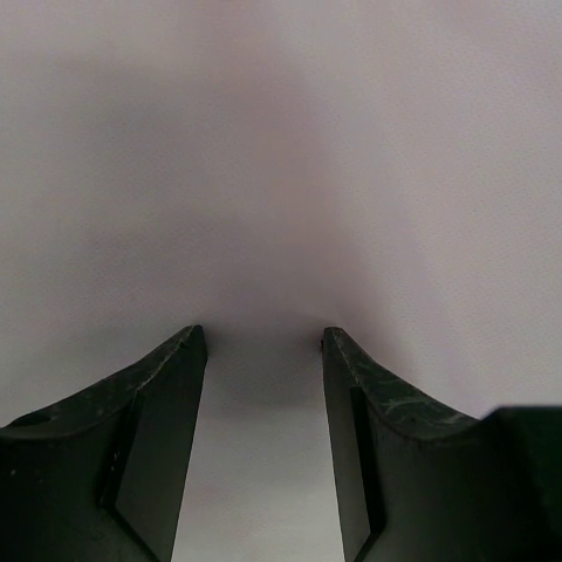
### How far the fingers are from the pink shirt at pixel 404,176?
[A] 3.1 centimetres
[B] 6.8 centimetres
[B]

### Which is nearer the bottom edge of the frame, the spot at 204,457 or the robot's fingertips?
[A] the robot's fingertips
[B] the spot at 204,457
[B]

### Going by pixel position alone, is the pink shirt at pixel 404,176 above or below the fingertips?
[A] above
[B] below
[A]

